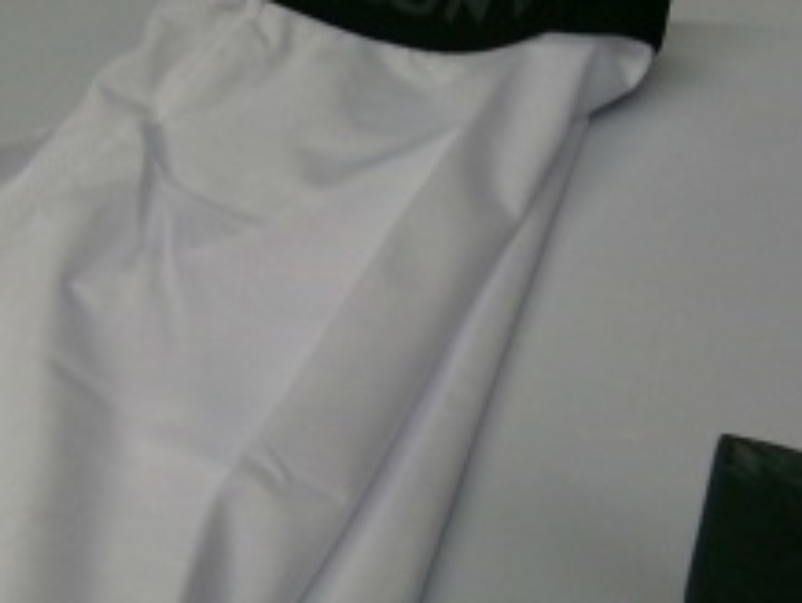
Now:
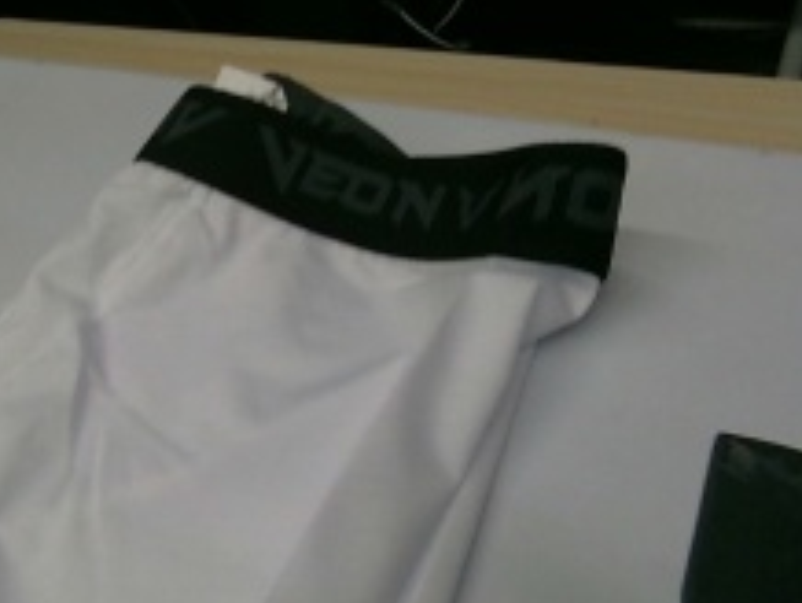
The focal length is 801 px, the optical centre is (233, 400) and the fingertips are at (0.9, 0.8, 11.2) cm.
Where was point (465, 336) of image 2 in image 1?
[521, 100]
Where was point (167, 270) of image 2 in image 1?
[223, 76]
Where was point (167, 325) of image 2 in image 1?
[225, 122]
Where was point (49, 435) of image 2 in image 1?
[120, 213]
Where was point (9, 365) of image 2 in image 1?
[76, 162]
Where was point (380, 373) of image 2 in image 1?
[437, 141]
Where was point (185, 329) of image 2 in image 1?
[244, 124]
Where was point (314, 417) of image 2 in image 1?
[374, 180]
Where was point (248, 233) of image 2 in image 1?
[302, 39]
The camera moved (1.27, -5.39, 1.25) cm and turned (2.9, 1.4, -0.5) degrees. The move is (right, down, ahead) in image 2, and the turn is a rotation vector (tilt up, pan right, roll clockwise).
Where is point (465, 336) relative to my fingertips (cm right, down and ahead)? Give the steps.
In image 1: (521, 100)
Lens distortion: small
Corrected for the turn = (521, 100) rotated by (-2.9, -1.4, 0.5) degrees = (497, 150)
Shift in y = 150 − 336 = -186 px
Pixels from centre = 150 − 400 = -250 px
Depth = (focal length × move down − pixels from centre × move ahead) / shift = (801 × (-5.39) − (-250) × 1.25) / (-186) = (-4317.39 − (-312.5)) / (-186) = -4004.89 / (-186) = 21.5 cm
Right of the camera = (x − centre x) × depth / focal length = (465 − 233) × 21.5 / 801 = 6.2 cm
Down from the camera = (y − centre y) × depth / focal length = (336 − 400) × 21.5 / 801 = -1.7 cm
Offset = (right, down, depth) − fingertips = (6.2, -1.7, 21.5) − (0.9, 0.8, 11.2) = (5.3, -2.5, 10.3) cm
Between the fingers? no
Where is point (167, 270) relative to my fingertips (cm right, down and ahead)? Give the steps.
In image 1: (223, 76)
Lens distortion: small
Corrected for the turn = (223, 76) rotated by (-2.9, -1.4, 0.5) degrees = (206, 122)
Shift in y = 122 − 270 = -148 px
Pixels from centre = 122 − 400 = -278 px
Depth = (focal length × move down − pixels from centre × move ahead) / shift = (801 × (-5.39) − (-278) × 1.25) / (-148) = (-4317.39 − (-347.5)) / (-148) = -3969.89 / (-148) = 26.8 cm
Right of the camera = (x − centre x) × depth / focal length = (167 − 233) × 26.8 / 801 = -2.2 cm
Down from the camera = (y − centre y) × depth / focal length = (270 − 400) × 26.8 / 801 = -4.3 cm
Offset = (right, down, depth) − fingertips = (-2.2, -4.3, 26.8) − (0.9, 0.8, 11.2) = (-3.1, -5.1, 15.6) cm
Between the fingers? no
